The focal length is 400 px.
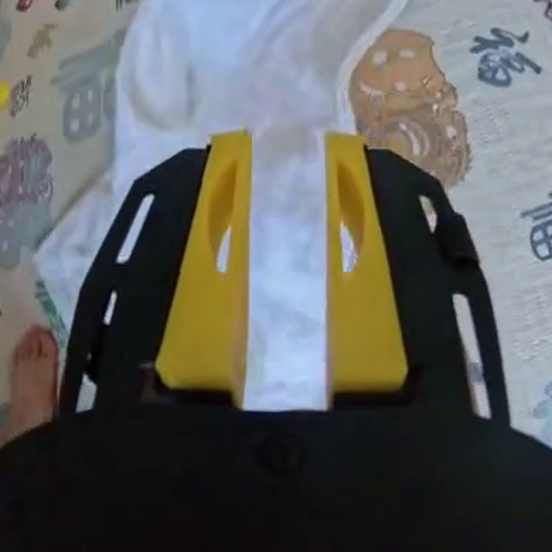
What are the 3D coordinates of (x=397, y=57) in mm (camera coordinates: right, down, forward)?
(111, -190, 306)

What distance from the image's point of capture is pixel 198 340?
7.1cm

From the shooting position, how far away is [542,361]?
27.3cm

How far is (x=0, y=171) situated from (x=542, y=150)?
2.194 feet

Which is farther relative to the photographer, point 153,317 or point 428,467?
point 153,317

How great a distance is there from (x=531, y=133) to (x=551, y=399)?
8.47 inches

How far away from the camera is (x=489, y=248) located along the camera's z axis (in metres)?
0.28

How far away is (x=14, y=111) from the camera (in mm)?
489

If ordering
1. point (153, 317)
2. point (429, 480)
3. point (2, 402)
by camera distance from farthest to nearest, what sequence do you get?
point (2, 402) → point (153, 317) → point (429, 480)

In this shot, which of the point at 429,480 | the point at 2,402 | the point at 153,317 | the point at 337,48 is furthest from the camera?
the point at 2,402

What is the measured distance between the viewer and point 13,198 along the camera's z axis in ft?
1.57

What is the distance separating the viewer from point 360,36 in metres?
0.31

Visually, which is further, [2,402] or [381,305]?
[2,402]

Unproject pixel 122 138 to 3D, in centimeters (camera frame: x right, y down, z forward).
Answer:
(-17.0, -14.1, 39.4)

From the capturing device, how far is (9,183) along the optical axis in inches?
19.12

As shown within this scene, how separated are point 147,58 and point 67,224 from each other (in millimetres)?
215

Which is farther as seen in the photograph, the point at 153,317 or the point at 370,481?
the point at 153,317

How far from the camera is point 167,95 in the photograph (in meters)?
0.38

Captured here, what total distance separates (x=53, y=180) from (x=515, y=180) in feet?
1.66

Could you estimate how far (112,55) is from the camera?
16.47 inches

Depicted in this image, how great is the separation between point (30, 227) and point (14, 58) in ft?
1.00

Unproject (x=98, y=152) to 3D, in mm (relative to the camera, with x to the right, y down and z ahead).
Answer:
(-209, -133, 420)

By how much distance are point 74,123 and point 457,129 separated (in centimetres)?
44.0
